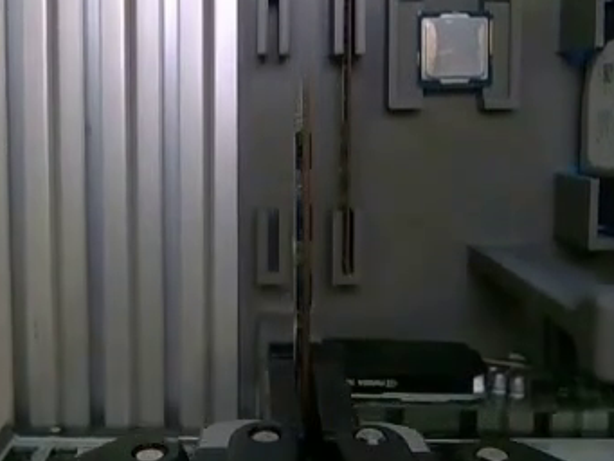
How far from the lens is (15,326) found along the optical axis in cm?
36.5

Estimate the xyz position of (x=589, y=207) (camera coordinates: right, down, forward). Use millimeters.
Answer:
(128, -11, 335)

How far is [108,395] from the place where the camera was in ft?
1.227

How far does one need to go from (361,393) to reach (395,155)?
12.0cm

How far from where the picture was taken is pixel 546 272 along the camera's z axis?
0.315m

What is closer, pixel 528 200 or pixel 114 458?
pixel 114 458

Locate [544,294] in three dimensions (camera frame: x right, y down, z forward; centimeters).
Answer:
(9.0, 2.4, 28.0)

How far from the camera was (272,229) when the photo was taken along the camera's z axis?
34.5 centimetres

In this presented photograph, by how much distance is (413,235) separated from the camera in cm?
36.6

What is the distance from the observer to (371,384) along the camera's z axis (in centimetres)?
30.3

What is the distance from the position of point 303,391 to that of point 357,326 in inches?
8.84

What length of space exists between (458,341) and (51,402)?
21.4cm

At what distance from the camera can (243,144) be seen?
0.354 m

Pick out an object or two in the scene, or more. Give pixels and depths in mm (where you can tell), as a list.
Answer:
- ram (303, 229)
- holder (431, 229): 367 mm

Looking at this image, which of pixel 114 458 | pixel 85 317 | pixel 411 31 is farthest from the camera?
pixel 85 317

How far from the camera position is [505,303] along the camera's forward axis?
14.84 inches

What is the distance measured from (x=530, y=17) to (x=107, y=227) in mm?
237

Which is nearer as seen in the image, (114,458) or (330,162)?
(114,458)
